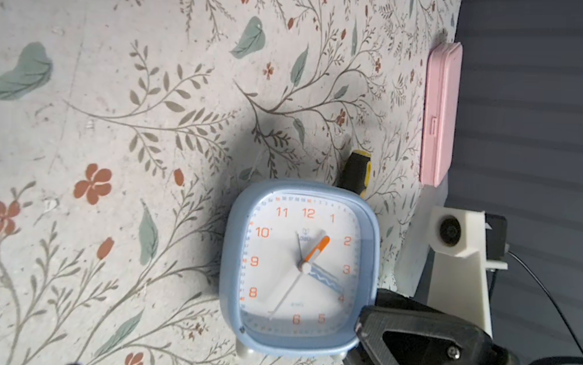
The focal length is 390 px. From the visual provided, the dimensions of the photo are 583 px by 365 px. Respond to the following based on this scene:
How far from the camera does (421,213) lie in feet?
2.154

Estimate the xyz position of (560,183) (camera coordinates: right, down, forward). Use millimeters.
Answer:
(422, 0, 656)

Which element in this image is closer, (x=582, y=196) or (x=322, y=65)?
(x=322, y=65)

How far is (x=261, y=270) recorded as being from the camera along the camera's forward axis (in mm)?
218

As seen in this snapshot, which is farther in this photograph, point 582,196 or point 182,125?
point 582,196

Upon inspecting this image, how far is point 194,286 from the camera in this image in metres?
0.227

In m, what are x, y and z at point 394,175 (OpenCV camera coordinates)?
(0.132, -0.010, 0.525)

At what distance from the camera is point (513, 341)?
0.704m

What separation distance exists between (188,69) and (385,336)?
17.7 centimetres

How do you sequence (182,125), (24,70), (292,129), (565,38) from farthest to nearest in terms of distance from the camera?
(565,38), (292,129), (182,125), (24,70)

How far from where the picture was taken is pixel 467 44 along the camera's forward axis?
711 millimetres

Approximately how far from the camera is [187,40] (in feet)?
0.610

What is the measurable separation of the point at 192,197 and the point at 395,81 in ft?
1.077

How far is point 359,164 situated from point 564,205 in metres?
0.470

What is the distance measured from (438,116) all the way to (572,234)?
0.287 m

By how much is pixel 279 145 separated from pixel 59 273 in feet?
0.525

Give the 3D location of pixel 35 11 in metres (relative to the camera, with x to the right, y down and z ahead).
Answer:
(-0.089, -0.055, 0.126)

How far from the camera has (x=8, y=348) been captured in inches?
5.61

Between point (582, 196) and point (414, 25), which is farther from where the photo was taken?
point (582, 196)

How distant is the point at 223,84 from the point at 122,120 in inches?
2.64

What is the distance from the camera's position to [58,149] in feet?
0.469

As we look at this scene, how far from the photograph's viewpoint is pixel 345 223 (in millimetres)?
233

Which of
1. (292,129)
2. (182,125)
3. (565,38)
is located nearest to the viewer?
(182,125)
